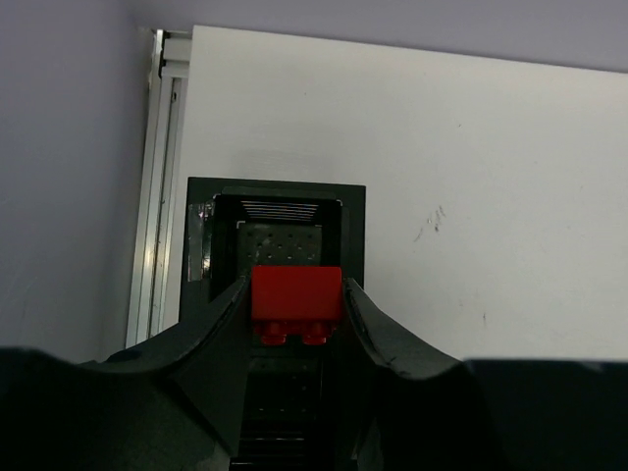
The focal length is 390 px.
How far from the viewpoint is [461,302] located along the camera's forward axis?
14.34 inches

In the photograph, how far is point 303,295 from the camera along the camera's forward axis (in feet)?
0.44

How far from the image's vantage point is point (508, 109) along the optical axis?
0.39 meters

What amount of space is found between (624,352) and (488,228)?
0.18 meters

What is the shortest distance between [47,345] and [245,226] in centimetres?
16.3

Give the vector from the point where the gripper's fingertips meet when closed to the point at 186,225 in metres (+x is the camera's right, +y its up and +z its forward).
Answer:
(-0.067, 0.025, 0.073)

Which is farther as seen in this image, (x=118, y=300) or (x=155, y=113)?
(x=155, y=113)

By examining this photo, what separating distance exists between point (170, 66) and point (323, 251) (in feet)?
0.80

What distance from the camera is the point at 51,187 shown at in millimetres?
249

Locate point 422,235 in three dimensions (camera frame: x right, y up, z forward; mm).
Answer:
(105, 2, 368)

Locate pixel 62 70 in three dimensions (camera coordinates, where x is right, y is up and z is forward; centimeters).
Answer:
(-16.7, 11.2, 25.3)

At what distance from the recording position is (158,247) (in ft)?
1.20

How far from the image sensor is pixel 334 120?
372 millimetres

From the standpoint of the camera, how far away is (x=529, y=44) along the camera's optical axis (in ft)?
1.22

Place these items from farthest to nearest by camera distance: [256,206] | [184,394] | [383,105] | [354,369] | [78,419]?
[383,105] → [256,206] → [354,369] → [184,394] → [78,419]

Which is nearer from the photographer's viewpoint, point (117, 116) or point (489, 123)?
point (117, 116)

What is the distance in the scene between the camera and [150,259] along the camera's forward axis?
0.36 meters

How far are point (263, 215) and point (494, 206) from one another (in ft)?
0.76

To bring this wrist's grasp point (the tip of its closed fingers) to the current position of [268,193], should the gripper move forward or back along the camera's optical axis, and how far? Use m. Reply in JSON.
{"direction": "forward", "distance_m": 0.079}

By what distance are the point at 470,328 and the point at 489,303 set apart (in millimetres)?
30

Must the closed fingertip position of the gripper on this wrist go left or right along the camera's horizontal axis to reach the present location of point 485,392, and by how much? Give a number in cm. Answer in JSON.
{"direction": "right", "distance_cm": 2.0}

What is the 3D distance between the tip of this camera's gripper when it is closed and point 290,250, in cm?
18.2

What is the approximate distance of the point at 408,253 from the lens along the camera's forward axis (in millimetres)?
365

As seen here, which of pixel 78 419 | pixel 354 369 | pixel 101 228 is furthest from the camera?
pixel 101 228

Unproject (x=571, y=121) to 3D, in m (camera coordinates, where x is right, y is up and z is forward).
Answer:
(0.268, 0.121, 0.393)

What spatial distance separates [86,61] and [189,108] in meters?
0.10
